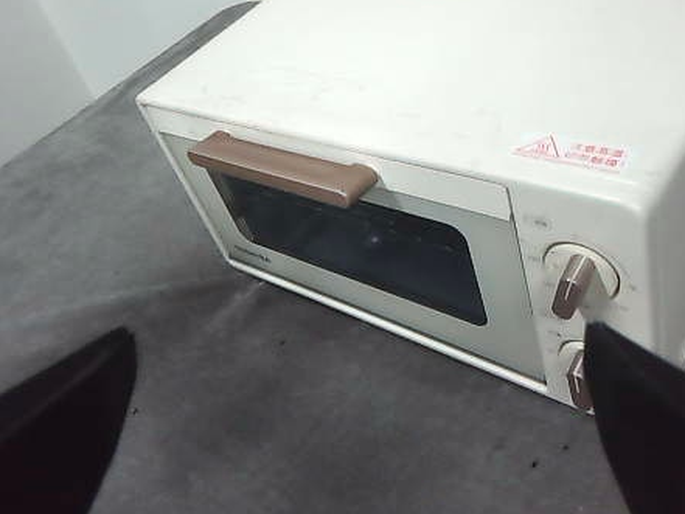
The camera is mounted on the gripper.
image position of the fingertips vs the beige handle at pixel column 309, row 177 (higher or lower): lower
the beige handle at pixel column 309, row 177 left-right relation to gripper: left
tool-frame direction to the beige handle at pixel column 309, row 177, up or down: down
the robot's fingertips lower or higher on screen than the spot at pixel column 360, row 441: higher
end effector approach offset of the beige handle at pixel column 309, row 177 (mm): 261
